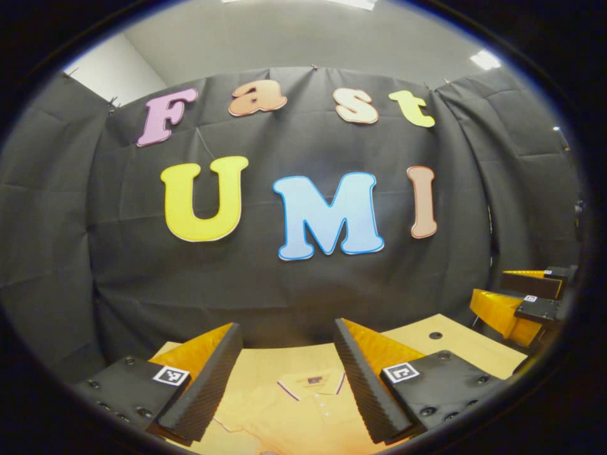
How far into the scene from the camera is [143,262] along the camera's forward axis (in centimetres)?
59.0

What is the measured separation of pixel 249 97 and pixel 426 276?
44.60 inches

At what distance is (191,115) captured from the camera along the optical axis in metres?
0.635

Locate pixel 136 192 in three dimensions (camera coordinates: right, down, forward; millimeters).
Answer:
(-665, -168, 596)

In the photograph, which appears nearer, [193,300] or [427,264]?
[193,300]

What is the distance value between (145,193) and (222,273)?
1.566 ft

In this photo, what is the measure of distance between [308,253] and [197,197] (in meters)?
0.448

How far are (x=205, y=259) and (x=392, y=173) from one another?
2.601 feet

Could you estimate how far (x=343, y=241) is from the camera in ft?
2.287

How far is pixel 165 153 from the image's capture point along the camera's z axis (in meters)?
0.623

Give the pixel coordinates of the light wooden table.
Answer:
(454, 341)

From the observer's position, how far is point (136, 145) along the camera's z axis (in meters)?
0.594

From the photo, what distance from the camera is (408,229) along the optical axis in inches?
27.70

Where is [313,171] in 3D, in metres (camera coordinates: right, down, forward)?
(0.037, -0.225, 0.691)

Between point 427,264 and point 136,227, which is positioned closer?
point 136,227

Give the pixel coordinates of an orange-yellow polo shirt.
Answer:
(287, 407)

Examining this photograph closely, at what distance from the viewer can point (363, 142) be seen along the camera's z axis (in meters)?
0.725

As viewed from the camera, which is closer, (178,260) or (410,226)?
(178,260)

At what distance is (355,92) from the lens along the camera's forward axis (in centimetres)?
71.5
